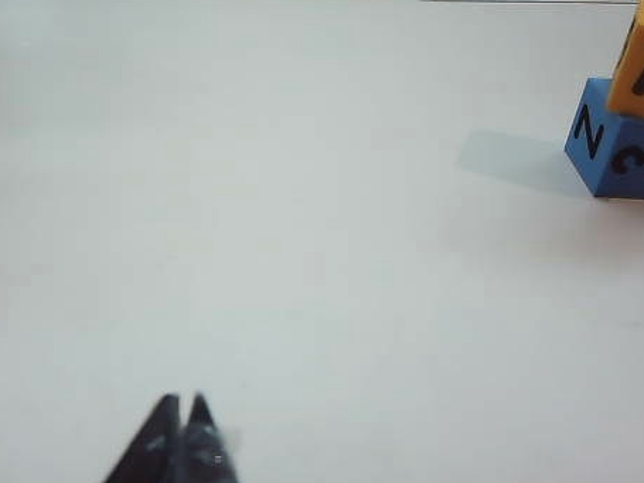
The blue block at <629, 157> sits 35.0 cm from the camera.
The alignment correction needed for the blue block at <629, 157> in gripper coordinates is 21.4 cm to the right and 8.8 cm down.
